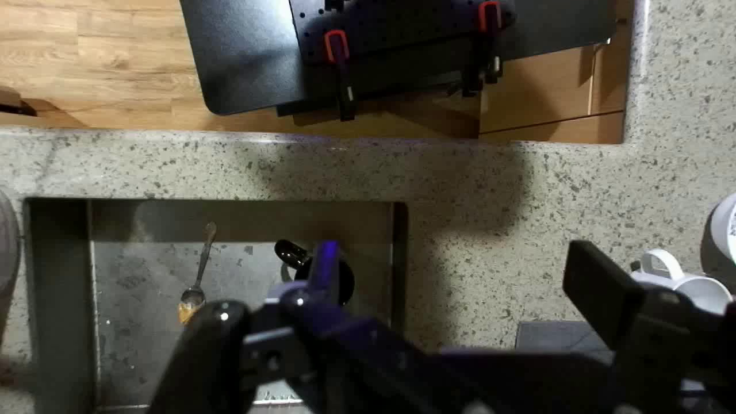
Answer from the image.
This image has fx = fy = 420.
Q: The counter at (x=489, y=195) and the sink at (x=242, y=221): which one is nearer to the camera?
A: the counter
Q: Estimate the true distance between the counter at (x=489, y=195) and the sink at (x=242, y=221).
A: around 0.428m
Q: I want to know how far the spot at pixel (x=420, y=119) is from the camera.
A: around 1.496m
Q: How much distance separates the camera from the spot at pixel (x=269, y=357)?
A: around 0.113m
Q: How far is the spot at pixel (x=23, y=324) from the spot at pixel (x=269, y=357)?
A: around 0.682m
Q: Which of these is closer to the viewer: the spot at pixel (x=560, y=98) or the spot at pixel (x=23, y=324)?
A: the spot at pixel (x=23, y=324)
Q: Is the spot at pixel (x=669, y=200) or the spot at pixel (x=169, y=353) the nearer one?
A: the spot at pixel (x=669, y=200)
